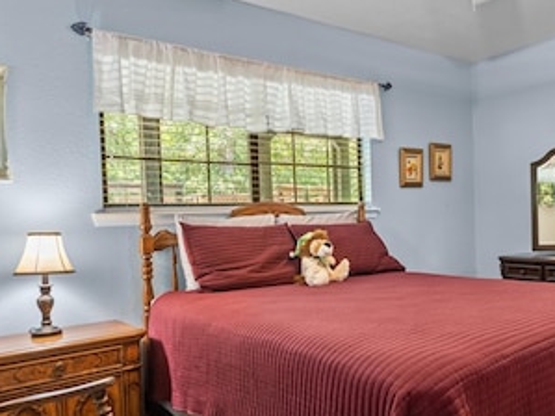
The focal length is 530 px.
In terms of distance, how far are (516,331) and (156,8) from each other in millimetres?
2714

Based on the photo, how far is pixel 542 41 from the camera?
4.06 metres

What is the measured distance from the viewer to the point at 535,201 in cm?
404

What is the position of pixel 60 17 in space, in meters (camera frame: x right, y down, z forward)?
(-1.08, -0.97, 3.06)

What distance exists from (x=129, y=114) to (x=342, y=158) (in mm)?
1582

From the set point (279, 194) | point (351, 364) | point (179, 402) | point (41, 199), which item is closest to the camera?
point (351, 364)

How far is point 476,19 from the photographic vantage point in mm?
3645

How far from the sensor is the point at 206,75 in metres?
3.42

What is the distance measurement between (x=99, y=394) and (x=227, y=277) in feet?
3.57

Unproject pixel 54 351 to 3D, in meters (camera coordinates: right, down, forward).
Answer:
(-0.90, 0.61, 2.44)

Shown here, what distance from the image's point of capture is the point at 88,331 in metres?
2.75

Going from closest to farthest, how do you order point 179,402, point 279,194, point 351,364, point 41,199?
point 351,364, point 179,402, point 41,199, point 279,194

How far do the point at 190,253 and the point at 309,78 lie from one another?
61.8 inches

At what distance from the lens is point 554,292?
218cm

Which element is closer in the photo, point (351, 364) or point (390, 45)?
point (351, 364)

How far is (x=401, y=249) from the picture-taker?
4257 mm

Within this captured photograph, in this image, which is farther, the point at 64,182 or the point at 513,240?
the point at 513,240

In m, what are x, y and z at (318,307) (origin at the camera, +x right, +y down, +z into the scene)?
(0.18, 0.41, 2.20)

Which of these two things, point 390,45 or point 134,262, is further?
point 390,45

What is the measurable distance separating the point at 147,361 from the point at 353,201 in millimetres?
1947

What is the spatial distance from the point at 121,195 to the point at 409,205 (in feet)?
7.28

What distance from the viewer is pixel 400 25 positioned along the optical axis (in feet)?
12.4

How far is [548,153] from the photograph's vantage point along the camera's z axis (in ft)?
13.0
